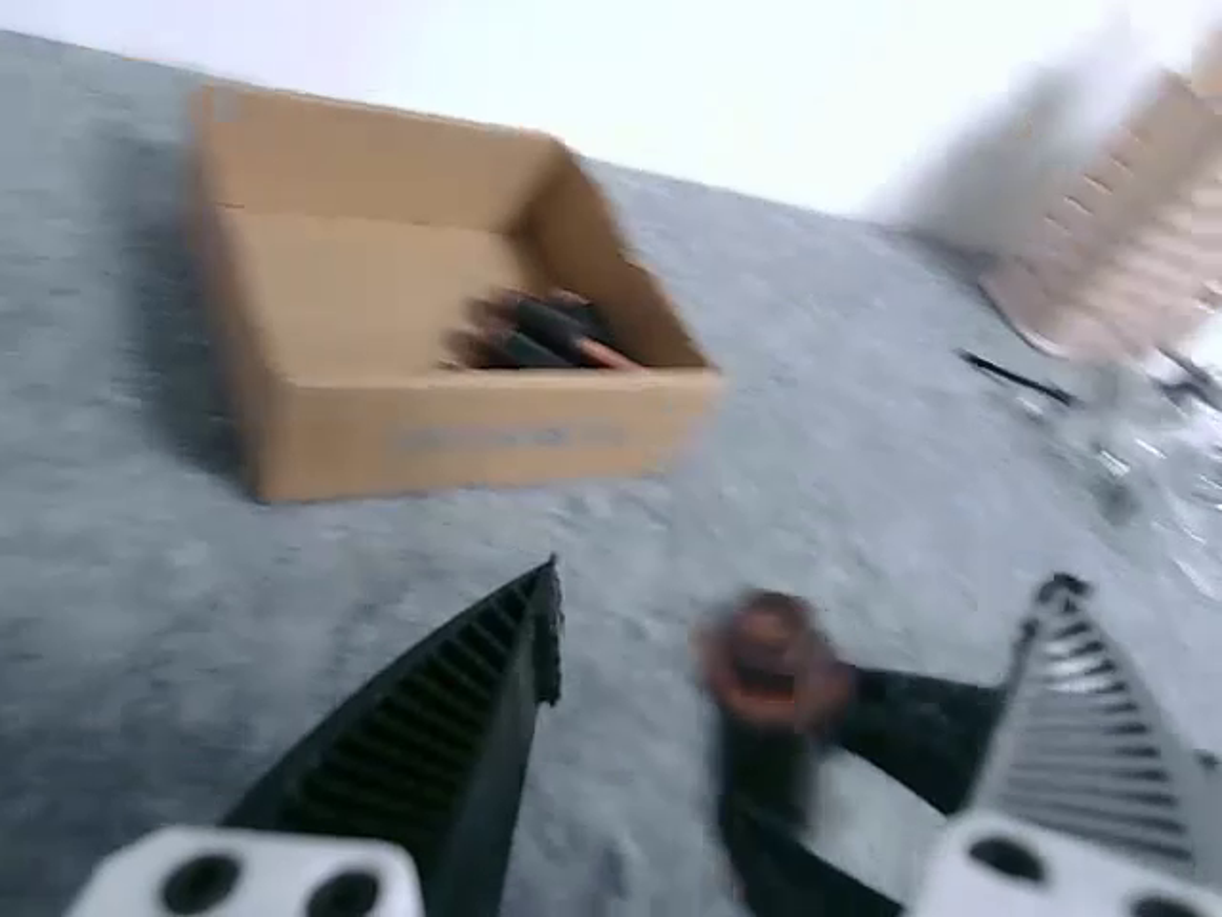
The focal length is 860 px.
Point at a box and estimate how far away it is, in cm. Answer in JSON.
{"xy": [354, 224], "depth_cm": 35.9}
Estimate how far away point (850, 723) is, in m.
0.135
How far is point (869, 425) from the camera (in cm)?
41.6
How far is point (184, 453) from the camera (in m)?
0.256
